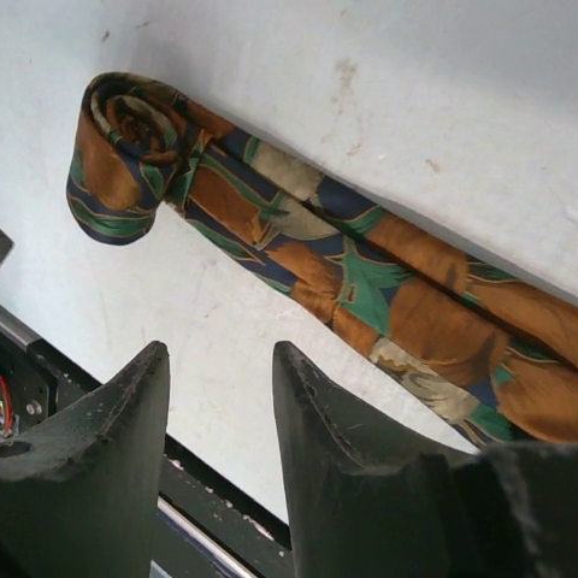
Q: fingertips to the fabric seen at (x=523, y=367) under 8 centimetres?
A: no
